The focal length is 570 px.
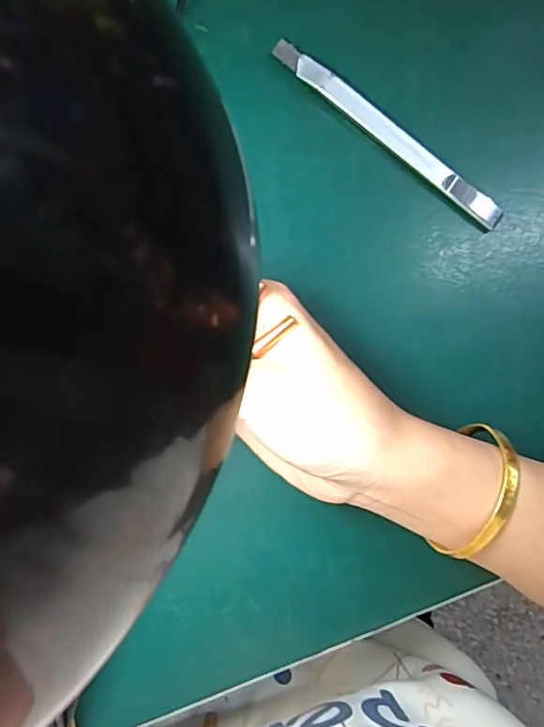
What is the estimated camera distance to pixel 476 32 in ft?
0.97

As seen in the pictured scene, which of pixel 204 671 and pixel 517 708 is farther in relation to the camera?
pixel 517 708

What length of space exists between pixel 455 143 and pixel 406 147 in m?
0.03

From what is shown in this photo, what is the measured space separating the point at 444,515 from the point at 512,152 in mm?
190

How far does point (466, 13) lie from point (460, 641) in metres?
1.03

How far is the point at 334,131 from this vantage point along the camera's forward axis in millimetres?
285

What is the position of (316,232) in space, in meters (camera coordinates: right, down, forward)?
(0.022, -0.065, 0.283)

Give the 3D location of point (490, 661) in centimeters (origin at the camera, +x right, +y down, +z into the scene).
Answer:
(39.6, 54.1, 103.9)

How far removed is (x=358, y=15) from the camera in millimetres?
289

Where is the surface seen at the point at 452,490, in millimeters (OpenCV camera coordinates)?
(68, 48, 216)

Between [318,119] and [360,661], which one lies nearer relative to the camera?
[318,119]

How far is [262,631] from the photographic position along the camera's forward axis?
0.27 m

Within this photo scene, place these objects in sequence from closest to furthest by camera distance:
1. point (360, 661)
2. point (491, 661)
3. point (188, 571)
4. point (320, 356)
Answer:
point (320, 356) → point (188, 571) → point (360, 661) → point (491, 661)

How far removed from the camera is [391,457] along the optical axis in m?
0.20

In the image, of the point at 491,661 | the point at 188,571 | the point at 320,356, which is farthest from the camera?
the point at 491,661

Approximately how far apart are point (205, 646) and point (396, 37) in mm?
314

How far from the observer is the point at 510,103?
0.29 meters

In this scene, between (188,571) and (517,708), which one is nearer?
(188,571)

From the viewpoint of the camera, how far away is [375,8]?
0.29 meters

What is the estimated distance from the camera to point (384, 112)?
0.28m

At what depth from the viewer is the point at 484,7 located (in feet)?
0.96

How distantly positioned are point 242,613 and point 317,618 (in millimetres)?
36

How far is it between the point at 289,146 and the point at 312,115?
0.070ft
